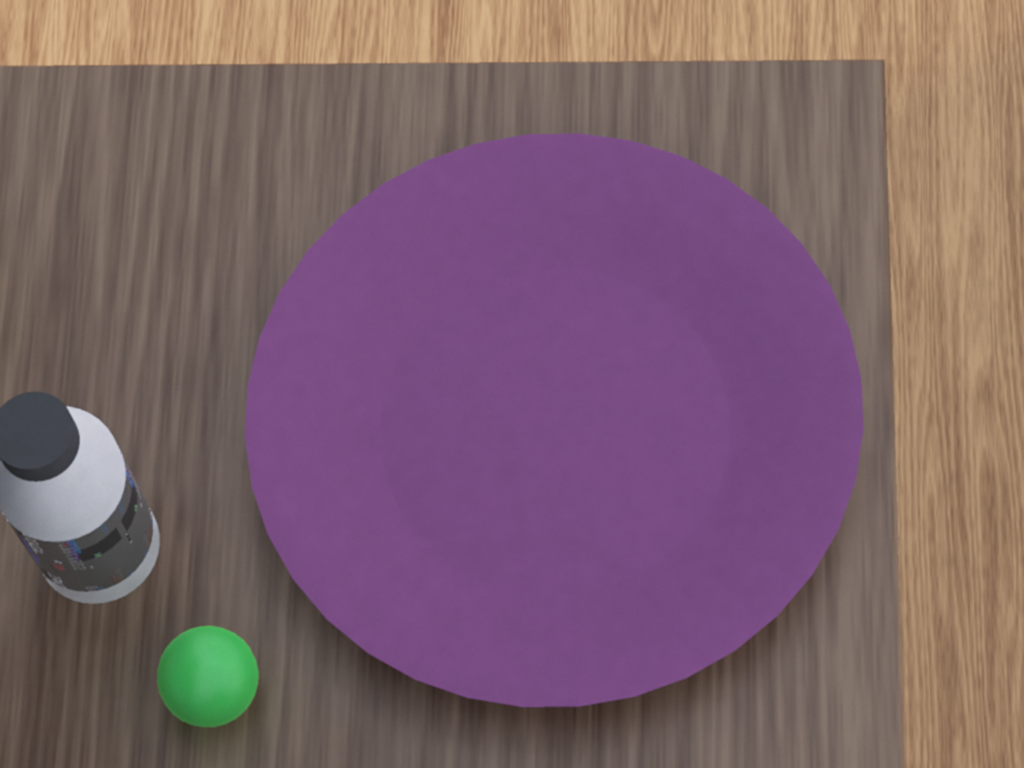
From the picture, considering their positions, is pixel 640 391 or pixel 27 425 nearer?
pixel 27 425

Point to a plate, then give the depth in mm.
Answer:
(554, 420), 1147 mm

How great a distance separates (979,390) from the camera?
2111mm

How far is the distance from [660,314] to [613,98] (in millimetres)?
103

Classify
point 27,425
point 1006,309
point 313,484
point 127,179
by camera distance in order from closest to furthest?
point 27,425, point 313,484, point 127,179, point 1006,309

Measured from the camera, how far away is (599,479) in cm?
113.6

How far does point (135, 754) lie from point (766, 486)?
26.7cm

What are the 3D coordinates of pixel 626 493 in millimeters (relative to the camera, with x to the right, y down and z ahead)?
(45, 43, 1133)

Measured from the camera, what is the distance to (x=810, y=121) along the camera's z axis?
119.6 cm

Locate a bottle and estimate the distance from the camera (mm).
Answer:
(73,500), 1046 mm

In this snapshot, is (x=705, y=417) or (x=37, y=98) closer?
(x=705, y=417)

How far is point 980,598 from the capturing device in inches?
80.71

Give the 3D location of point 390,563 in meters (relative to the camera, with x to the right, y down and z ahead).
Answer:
(-0.048, 0.070, 1.122)

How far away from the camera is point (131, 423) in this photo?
1.162 m

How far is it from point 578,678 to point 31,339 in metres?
0.274

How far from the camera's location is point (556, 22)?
2.252m

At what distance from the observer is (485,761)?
3.605 ft

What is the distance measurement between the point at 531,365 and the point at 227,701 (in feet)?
0.615

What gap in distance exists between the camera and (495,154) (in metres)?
1.173
